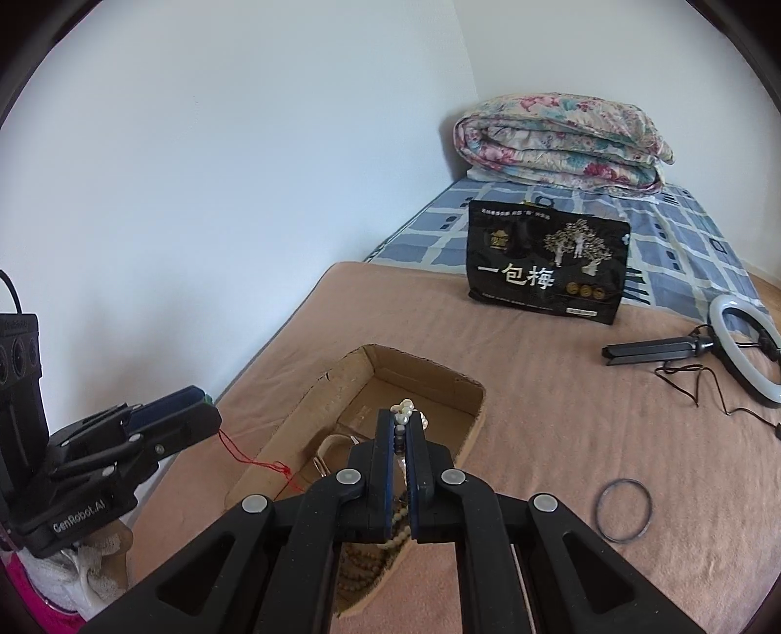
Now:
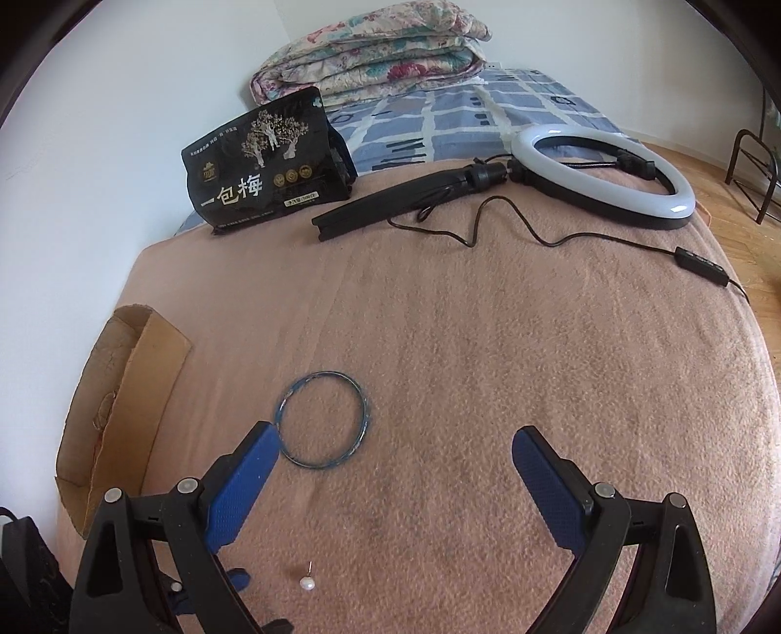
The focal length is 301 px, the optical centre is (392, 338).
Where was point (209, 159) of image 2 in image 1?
[503, 228]
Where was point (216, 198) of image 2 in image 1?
[500, 270]
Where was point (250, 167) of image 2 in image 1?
[544, 259]
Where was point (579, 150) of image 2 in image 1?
[737, 320]
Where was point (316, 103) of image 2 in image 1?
[624, 238]
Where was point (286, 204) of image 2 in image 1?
[568, 310]
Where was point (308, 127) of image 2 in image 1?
[611, 255]
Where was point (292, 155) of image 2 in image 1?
[591, 272]
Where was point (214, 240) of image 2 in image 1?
[468, 303]
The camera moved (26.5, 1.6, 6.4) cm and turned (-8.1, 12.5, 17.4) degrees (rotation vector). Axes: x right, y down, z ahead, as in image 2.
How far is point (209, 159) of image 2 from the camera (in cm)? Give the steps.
Match in image 1: (503, 228)
Lens distortion: too large to triangulate
Depth ~ 30.3 cm
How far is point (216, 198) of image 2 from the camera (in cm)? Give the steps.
Match in image 1: (500, 270)
Lens distortion: too large to triangulate
Depth ~ 33.3 cm
